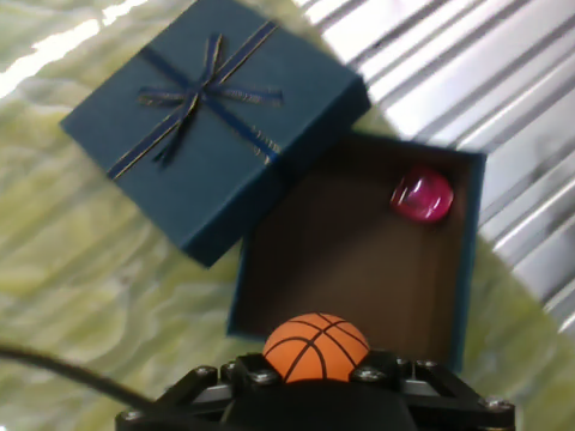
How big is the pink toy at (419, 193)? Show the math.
Actual span: about 4.0 cm
Endpoints: (399, 183), (448, 208)
Apparent span = sqrt((448 - 399)^2 + (208 - 183)^2) = 55 px
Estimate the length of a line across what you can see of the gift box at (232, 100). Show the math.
Actual span: about 14.2 cm
Endpoints: (132, 199), (297, 37)
Apparent span = sqrt((297 - 132)^2 + (199 - 37)^2) = 231 px
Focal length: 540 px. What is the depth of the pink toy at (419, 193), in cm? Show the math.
Distance = focal length * actual span / apparent span = 540 * 4.0 / 55 = 39.3 cm
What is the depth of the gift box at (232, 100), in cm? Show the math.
Distance = focal length * actual span / apparent span = 540 * 14.2 / 231 = 33.2 cm
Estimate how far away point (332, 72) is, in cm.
32.2
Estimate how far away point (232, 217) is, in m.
0.31
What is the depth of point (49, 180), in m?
0.39
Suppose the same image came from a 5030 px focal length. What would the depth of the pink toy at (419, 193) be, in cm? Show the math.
Distance = focal length * actual span / apparent span = 5030 * 4.0 / 55 = 365.8 cm
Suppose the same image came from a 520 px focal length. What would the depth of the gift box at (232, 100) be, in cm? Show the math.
Distance = focal length * actual span / apparent span = 520 * 14.2 / 231 = 32.0 cm
